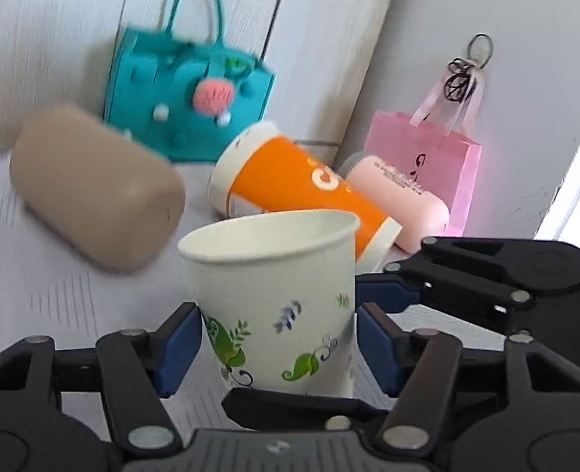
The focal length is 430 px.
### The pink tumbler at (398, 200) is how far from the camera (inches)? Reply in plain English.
The estimated depth of the pink tumbler at (398, 200) from the camera is 15.6 inches.

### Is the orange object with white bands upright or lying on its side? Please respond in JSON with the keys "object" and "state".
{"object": "orange object with white bands", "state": "lying on its side"}

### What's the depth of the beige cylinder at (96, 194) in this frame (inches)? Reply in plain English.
In camera coordinates, the beige cylinder at (96, 194) has a depth of 8.9 inches.

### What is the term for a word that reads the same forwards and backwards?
Such a word is called a palindrome.

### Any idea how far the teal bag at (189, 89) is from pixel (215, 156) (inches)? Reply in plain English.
Pixel (215, 156) lies at a distance from the teal bag at (189, 89) of about 6.1 inches.

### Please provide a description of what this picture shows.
A black gripper is positioned around a white cup decorated with green leaves, with other cup-like objects lying behind it and a teal bag and a pink bag in the background.

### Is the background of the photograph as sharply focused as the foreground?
No, the background appears softer and more blurred than the foreground.

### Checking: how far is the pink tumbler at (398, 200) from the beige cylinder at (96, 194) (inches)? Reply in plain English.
distance from the pink tumbler at (398, 200) to the beige cylinder at (96, 194) is roughly 10.7 inches

